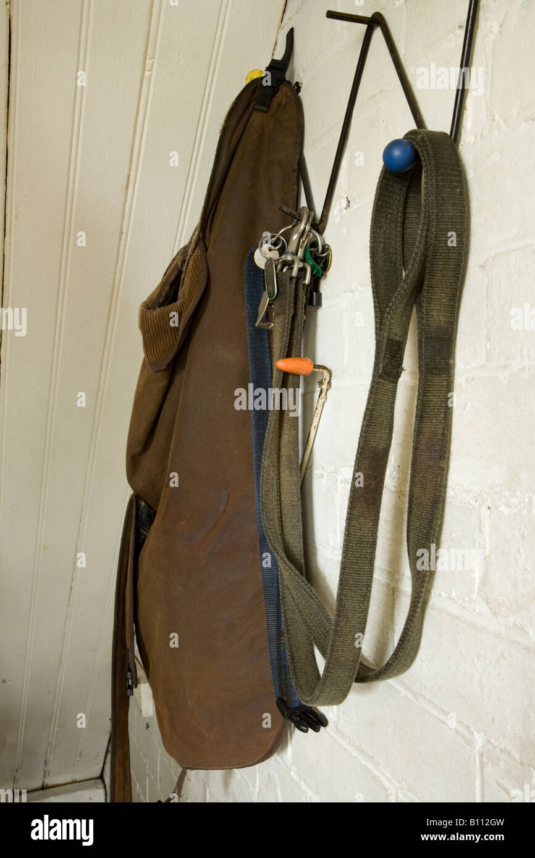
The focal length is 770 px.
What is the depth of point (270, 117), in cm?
77.0
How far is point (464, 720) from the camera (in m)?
0.566
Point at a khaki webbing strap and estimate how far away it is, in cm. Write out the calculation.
Pixel: (398, 286)
Edges: (317, 702), (437, 131)
Size in the image = √((437 − 317)² + (702 − 131)²) = 583 px
Physical size ≈ 43.8 cm
Distance = focal length × physical size / size in the image = 770 × 43.8 / 583 = 57.8 cm
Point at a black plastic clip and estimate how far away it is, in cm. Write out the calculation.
Pixel: (274, 76)
Edges: (259, 110), (293, 28)
Size in the image = √((293 − 259)² + (110 − 28)²) = 89 px
Physical size ≈ 8.8 cm
Distance = focal length × physical size / size in the image = 770 × 8.8 / 89 = 76.1 cm
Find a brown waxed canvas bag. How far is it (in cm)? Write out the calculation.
Pixel: (209, 470)
Edges: (178, 763), (251, 84)
Size in the image = √((251 − 178)² + (763 − 84)²) = 683 px
Physical size ≈ 68.5 cm
Distance = focal length × physical size / size in the image = 770 × 68.5 / 683 = 77.2 cm
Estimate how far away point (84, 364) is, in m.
1.006
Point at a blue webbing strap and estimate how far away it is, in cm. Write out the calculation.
Pixel: (257, 446)
Edges: (251, 250), (288, 703)
Size in the image = √((288 − 251)² + (703 − 250)²) = 455 px
Physical size ≈ 43.2 cm
Distance = focal length × physical size / size in the image = 770 × 43.2 / 455 = 73.1 cm
